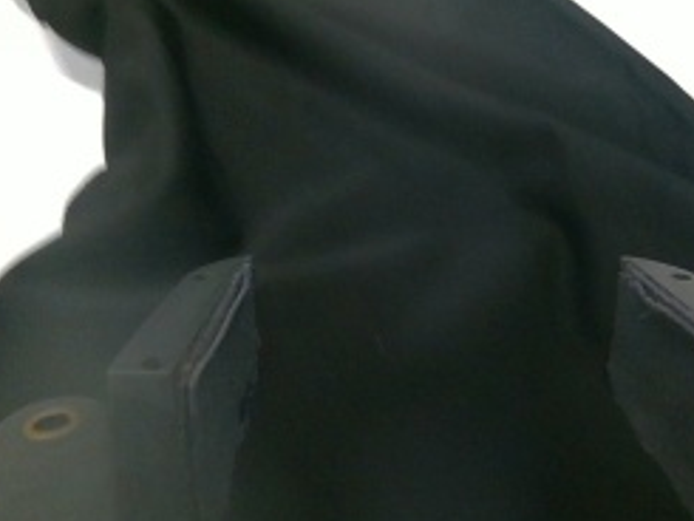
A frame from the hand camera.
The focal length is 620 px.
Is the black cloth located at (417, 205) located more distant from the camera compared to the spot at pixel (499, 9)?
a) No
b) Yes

a

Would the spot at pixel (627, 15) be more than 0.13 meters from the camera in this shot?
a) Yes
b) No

a

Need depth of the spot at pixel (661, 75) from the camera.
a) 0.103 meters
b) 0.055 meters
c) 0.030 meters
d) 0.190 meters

d

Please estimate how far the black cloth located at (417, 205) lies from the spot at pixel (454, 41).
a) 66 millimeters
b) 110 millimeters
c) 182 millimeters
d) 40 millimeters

a

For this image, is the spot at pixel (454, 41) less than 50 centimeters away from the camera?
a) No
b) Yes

b

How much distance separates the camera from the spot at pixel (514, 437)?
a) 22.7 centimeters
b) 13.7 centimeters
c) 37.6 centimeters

b

